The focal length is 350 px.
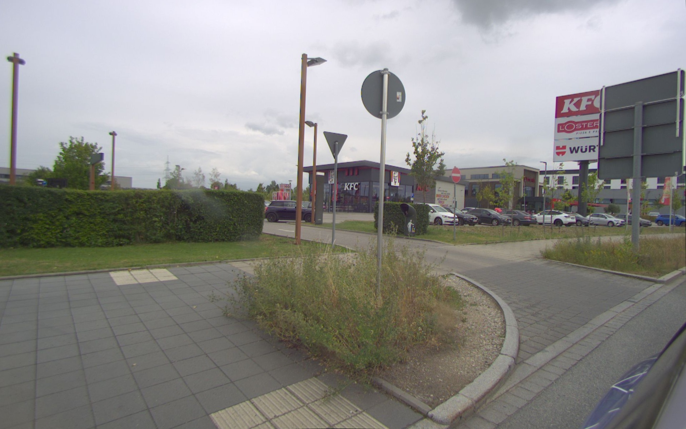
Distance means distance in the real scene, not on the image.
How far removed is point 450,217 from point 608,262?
681 inches

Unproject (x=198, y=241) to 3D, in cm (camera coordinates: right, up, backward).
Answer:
(-403, -87, -1025)

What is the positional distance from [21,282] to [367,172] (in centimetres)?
4283

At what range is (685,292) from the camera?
6634mm

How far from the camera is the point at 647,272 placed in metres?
8.59

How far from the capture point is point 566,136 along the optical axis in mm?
57480

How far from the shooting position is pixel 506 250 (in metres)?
11.5

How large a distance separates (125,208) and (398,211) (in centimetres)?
1070

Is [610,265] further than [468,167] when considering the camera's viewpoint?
No

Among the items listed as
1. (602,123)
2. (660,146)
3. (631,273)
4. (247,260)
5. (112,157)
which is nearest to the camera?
(247,260)

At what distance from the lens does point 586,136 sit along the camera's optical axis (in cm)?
5549

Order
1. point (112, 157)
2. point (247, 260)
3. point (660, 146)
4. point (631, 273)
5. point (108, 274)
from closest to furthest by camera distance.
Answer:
point (108, 274) < point (247, 260) < point (631, 273) < point (660, 146) < point (112, 157)

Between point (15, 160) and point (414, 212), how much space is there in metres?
14.7

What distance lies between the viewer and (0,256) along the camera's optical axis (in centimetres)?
669

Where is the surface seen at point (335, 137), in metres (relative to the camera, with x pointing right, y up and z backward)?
(-0.08, 2.04, -10.33)

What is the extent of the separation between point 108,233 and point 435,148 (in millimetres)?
14226

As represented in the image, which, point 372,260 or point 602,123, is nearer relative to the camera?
point 372,260

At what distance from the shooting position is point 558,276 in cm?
776

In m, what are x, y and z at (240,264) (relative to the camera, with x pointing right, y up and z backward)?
(-2.00, -1.06, -7.24)

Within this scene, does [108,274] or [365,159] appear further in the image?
[365,159]

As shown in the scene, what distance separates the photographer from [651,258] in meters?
9.13

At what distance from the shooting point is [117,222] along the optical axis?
30.5 feet

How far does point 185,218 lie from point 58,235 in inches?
115
